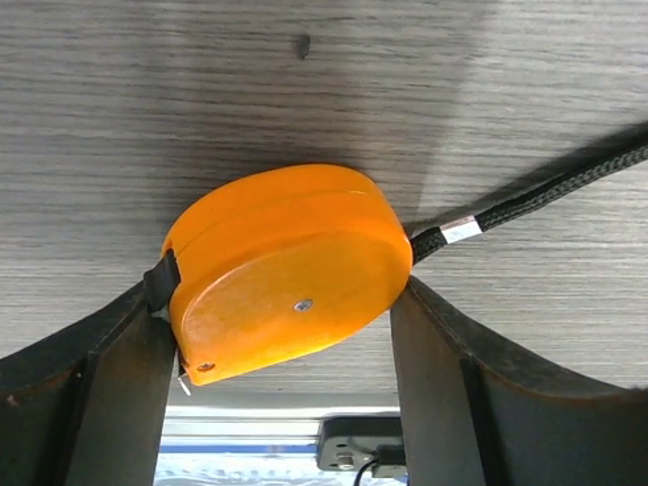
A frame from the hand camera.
The spot at <597, 203> has a depth from the camera of 13.7 cm.
The spot at <111, 71> appears at a camera distance of 9.7 cm.
The distance from the spot at <281, 195> to the spot at <111, 71> is 4.2 cm.
The spot at <58, 49> lies at a distance from the spot at <636, 106> of about 11.8 cm.
